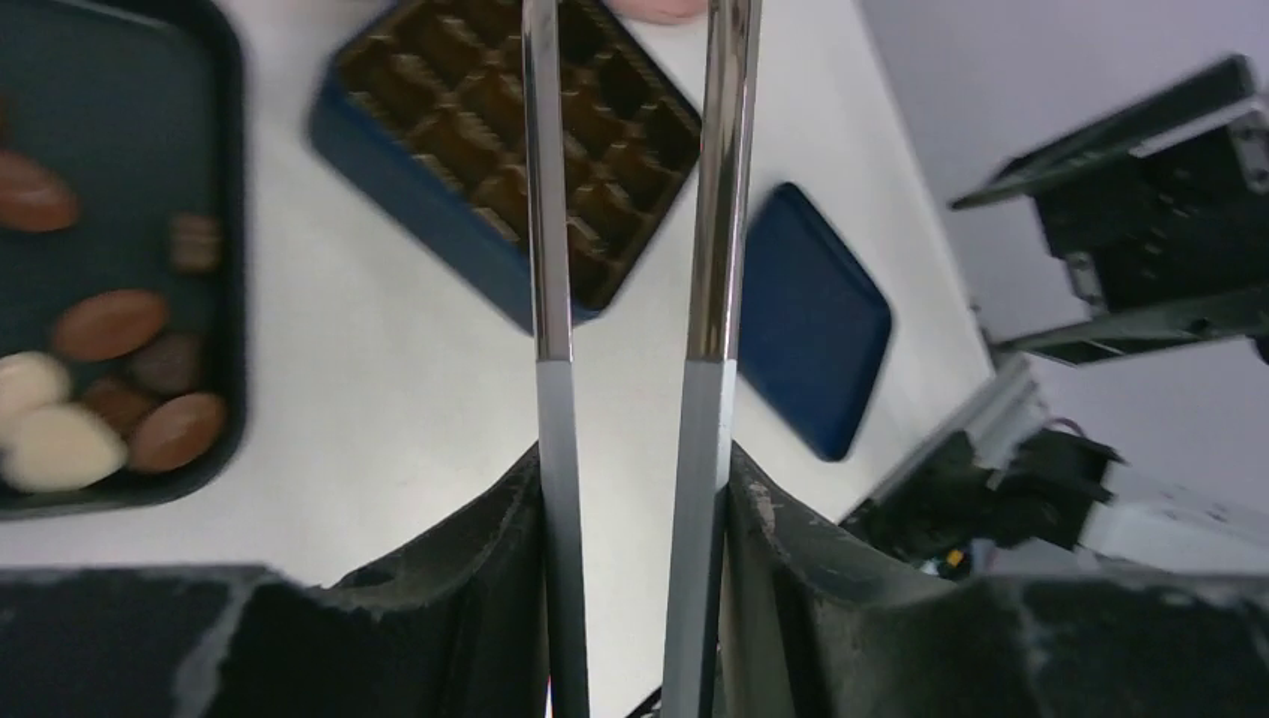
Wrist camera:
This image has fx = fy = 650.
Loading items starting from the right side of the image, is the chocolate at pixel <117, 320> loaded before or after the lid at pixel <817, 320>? after
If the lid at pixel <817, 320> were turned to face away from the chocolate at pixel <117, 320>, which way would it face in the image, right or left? right
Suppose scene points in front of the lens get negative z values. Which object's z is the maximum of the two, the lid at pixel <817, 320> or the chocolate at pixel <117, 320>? the chocolate
